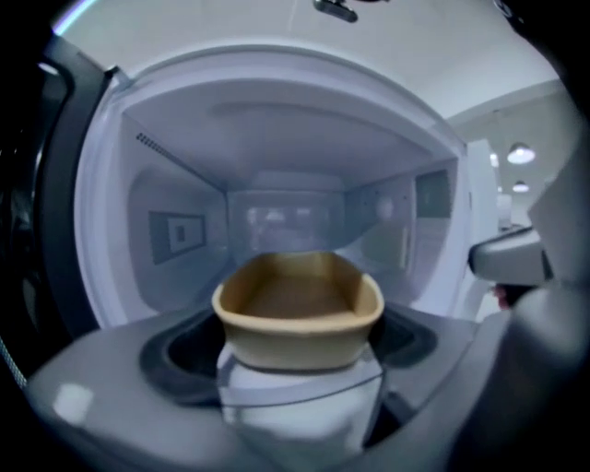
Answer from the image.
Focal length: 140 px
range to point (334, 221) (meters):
0.351
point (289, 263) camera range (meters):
0.188
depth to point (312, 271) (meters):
0.184
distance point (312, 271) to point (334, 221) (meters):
0.203
